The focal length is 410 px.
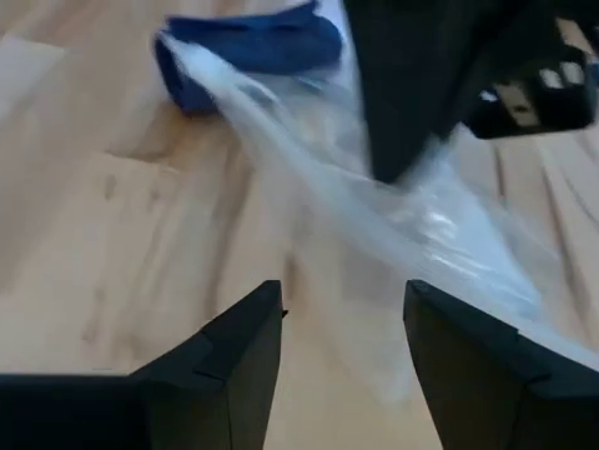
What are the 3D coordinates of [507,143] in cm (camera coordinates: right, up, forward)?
(13.9, 5.4, 27.0)

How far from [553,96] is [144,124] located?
0.21 metres

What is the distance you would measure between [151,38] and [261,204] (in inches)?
6.13

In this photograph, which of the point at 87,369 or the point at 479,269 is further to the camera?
the point at 479,269

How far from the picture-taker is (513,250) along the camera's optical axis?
0.21 m

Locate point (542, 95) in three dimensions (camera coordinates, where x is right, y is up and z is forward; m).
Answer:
(0.111, 0.059, 0.184)

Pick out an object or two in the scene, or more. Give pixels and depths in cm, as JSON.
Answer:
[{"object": "blue fabric", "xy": [248, 49], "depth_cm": 21.9}]

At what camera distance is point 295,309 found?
174 millimetres

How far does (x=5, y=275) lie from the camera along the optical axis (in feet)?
0.52

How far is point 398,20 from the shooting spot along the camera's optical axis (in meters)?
0.13

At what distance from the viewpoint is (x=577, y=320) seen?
0.642 feet

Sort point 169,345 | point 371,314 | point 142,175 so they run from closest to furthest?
point 169,345 → point 371,314 → point 142,175

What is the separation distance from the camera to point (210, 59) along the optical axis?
208 millimetres

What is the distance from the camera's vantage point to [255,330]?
2.90 inches

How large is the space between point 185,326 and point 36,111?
0.489ft

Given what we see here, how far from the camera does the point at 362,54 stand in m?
0.14
